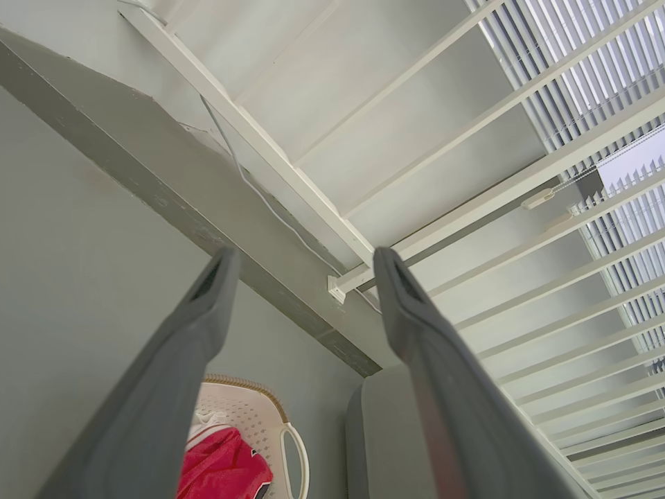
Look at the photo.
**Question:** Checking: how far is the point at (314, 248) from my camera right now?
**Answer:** 1135 mm

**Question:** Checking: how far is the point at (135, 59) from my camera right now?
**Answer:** 700 mm

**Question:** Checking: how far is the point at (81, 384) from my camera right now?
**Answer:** 436 mm

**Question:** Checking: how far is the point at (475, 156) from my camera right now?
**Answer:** 1029 mm

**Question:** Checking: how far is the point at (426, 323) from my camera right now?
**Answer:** 80 mm

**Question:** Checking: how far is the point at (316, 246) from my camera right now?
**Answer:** 1160 mm

